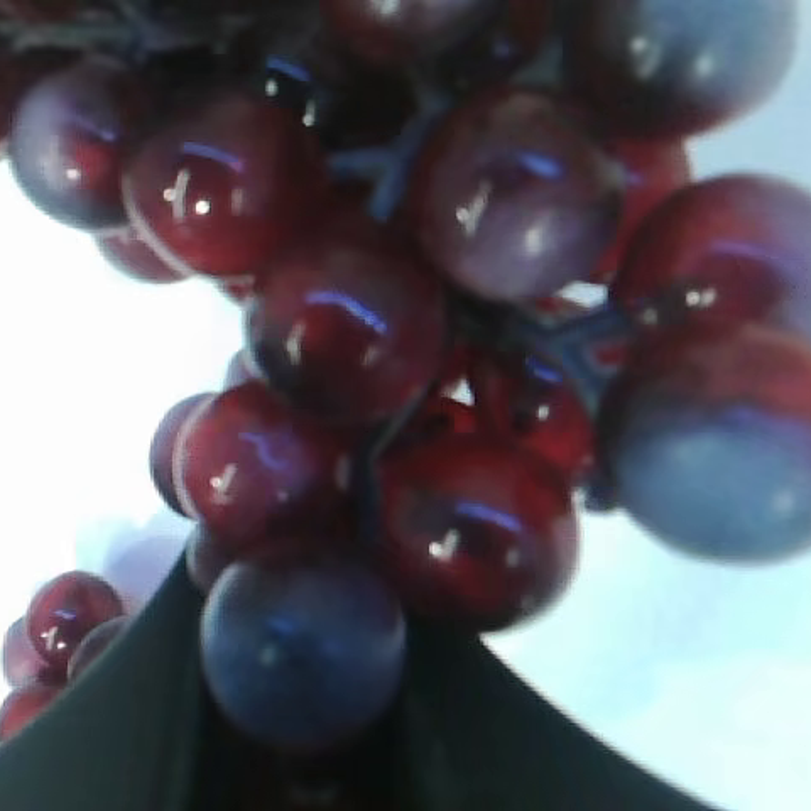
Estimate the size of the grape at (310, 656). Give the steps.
Real span ≈ 1.8 cm
Opposite edges: (201, 656), (402, 656)
Apparent span = 402 − 201 = 201 px
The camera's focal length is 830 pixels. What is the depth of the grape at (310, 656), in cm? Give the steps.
Depth = focal length × real span ÷ apparent span = 830 × 1.8 ÷ 201 = 7.4 cm
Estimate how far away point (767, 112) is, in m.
0.119
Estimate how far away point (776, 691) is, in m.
0.146
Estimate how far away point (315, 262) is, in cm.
7.8
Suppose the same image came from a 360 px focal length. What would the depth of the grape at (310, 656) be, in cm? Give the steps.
Depth = focal length × real span ÷ apparent span = 360 × 1.8 ÷ 201 = 3.2 cm
